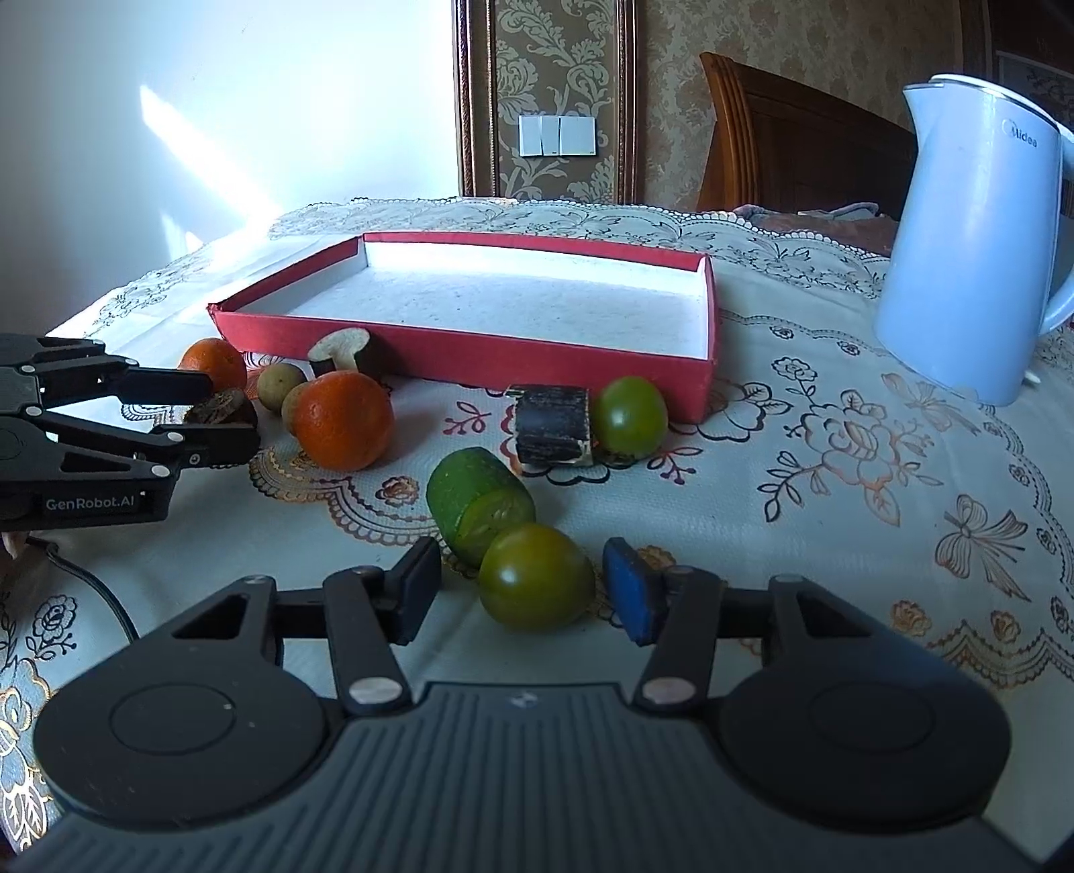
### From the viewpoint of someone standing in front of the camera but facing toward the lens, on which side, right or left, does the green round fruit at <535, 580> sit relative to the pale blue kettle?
right

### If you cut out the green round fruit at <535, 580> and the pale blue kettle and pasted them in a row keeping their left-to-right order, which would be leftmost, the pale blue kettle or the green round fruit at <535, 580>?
the green round fruit

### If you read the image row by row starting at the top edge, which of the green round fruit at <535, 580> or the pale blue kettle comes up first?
the pale blue kettle

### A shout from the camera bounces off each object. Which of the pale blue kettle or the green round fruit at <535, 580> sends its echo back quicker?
the green round fruit

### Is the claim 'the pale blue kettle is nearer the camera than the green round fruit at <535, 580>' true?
no

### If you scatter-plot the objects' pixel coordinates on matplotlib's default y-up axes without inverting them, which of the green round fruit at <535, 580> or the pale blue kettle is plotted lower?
the pale blue kettle

